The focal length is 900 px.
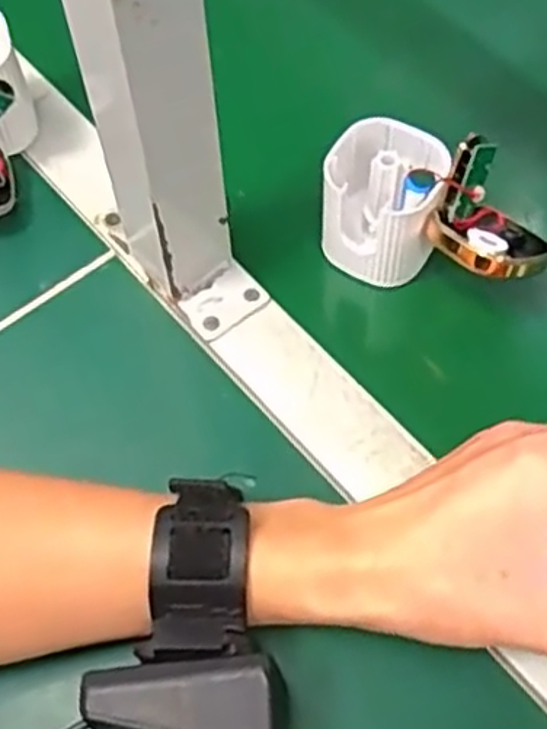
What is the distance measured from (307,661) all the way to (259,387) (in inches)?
4.83

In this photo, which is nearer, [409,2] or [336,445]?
[336,445]

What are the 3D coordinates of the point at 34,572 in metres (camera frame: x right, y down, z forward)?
(-0.085, 0.073, 0.339)

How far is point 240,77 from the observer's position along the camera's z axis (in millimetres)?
569

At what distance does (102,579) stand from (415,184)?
0.22m

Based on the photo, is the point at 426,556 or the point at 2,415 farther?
the point at 2,415

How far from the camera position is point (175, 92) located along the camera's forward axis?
33.6 cm

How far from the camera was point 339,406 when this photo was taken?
421 millimetres

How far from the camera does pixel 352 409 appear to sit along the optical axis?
1.378ft

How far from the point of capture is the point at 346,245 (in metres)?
0.44

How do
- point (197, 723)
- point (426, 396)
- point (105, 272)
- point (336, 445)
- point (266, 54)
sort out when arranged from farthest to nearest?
1. point (266, 54)
2. point (426, 396)
3. point (105, 272)
4. point (336, 445)
5. point (197, 723)

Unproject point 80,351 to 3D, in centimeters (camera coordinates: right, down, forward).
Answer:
(-9.6, -0.8, 45.9)

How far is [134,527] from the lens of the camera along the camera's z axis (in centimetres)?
34.5

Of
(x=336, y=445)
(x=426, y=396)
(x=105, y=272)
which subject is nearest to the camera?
(x=336, y=445)

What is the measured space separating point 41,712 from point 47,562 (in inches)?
2.81

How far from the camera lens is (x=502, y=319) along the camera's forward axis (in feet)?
1.60

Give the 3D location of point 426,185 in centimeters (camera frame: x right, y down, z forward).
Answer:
(7.2, -8.4, 41.5)

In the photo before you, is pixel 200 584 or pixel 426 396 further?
pixel 426 396

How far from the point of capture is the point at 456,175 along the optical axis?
1.368ft

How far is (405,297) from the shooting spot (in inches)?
19.04

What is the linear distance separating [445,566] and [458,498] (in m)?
0.02

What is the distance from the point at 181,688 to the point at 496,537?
4.77 inches
